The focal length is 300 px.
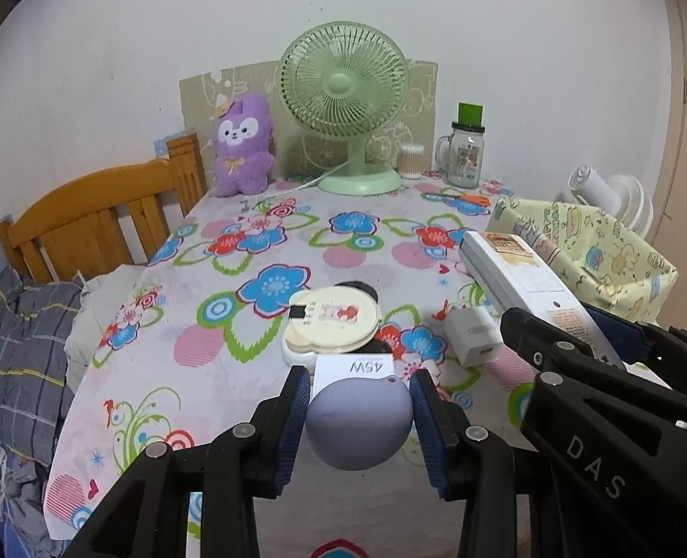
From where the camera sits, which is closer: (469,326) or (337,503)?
(337,503)

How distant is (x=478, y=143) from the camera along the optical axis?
536mm

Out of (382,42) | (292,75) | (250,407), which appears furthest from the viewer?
(292,75)

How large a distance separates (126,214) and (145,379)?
0.66m

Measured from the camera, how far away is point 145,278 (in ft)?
1.17

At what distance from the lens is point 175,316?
11.55 inches

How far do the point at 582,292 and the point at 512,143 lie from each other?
0.69 m

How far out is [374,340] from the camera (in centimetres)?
25.1

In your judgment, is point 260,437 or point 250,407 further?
point 250,407

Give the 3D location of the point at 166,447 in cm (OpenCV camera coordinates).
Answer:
(-4.9, 4.5, 6.2)

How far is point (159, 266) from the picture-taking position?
38.2 centimetres

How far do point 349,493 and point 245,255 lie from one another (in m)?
0.32

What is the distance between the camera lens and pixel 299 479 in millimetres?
160

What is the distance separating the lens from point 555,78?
53.7 centimetres

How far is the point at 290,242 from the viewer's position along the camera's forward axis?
40.9cm

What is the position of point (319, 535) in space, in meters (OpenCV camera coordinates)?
(-0.016, 0.150, 0.129)

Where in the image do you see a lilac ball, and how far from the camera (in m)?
(359,425), 0.097 m

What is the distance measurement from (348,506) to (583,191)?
0.86 m

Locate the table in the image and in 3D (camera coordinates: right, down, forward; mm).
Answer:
(207, 347), at (-128, 62, 257)
